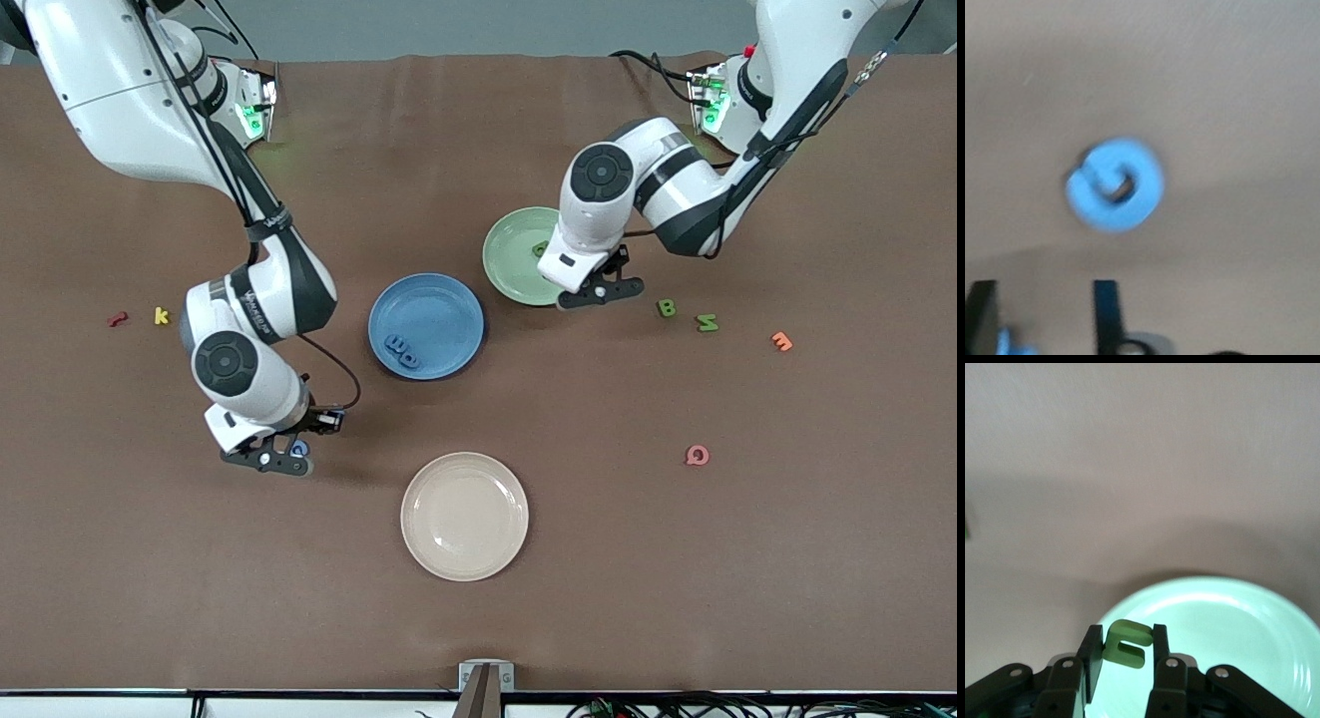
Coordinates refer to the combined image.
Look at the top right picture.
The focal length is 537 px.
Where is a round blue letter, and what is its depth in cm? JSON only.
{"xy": [1116, 185], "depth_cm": 19.1}
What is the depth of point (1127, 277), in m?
0.204
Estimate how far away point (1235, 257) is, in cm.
20.3
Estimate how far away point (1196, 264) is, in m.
0.203
